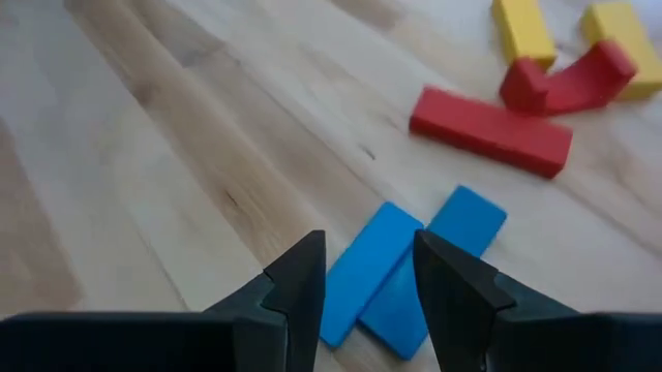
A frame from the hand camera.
Which way is the long red block at pixel x=522, y=141 from the fingertips, left or right, and how far? [centimetres]
Answer: 9.6 cm right
Need depth of the long red block at pixel x=522, y=141 from the camera. [centimetres]
Answer: approx. 19.2 cm
Looking down from my wrist, is the yellow block at pixel x=528, y=41 off to my left?
Answer: no
Determine how far the end effector tips are from the blue block at pixel x=362, y=269. [centimetres]
Answer: approx. 6.2 cm
